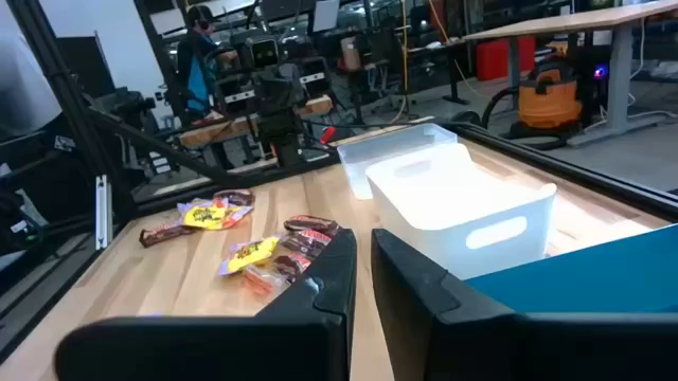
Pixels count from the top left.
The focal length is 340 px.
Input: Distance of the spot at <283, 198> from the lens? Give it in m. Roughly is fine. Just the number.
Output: 0.64
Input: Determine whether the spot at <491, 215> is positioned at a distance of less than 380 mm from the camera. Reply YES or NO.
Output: YES
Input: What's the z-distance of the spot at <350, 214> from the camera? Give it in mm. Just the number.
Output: 517
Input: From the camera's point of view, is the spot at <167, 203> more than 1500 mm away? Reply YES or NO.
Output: NO
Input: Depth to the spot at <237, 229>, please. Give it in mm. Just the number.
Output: 561
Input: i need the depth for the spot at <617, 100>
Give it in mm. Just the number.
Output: 2551
